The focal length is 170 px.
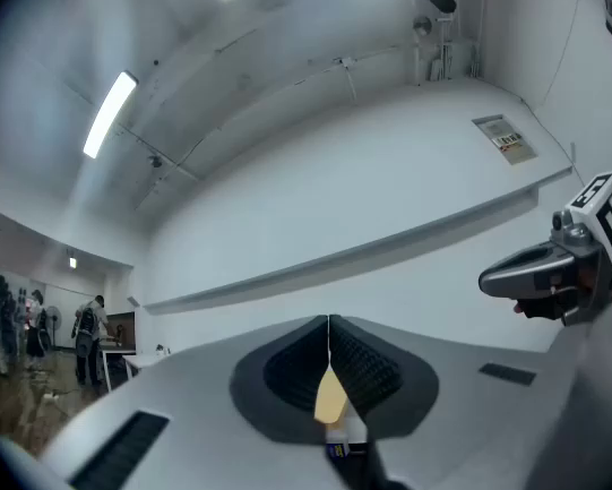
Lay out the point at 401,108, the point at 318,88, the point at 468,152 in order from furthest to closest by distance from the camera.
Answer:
the point at 318,88 → the point at 401,108 → the point at 468,152

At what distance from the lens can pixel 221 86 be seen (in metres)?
1.32

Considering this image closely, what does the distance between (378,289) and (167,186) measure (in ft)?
10.39

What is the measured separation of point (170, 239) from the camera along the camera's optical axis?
2.27 meters

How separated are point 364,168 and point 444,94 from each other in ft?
4.40

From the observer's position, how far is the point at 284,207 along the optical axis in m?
1.42

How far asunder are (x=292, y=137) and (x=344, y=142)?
2.161ft

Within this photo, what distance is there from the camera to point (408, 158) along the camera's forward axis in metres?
1.05

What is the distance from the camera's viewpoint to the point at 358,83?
4.311 ft

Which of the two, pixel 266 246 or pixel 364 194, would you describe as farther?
pixel 266 246

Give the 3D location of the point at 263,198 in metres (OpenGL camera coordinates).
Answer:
(-0.412, 0.435, -1.570)

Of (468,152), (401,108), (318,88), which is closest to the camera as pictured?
(468,152)

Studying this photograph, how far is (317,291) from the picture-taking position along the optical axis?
1.25 metres

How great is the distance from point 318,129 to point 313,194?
2.732 feet

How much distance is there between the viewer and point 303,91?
4.625ft

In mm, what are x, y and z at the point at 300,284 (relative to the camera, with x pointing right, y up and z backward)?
(-46, -311, -1328)

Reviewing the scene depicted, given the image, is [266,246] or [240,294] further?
[240,294]

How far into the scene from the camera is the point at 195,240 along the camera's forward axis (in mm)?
1911

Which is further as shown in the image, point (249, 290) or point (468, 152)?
point (249, 290)

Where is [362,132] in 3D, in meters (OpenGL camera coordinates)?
(0.495, 1.012, -1.300)

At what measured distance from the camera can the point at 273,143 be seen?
5.929 feet

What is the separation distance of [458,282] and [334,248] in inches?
33.65

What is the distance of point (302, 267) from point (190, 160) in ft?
6.94
